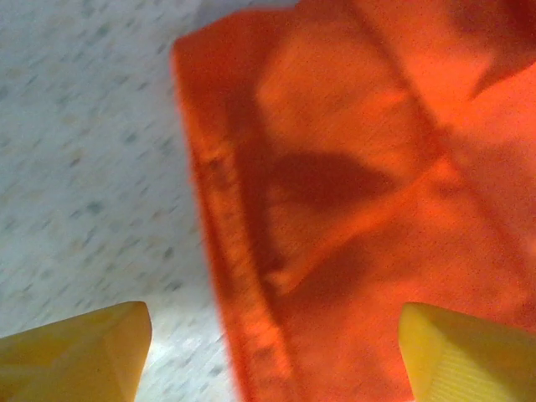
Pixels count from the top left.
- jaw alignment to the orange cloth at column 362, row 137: 0.030 m to the right, then 0.041 m up
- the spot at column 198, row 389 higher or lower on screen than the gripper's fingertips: lower
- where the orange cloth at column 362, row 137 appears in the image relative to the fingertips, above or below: above
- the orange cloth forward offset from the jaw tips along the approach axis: 0.043 m
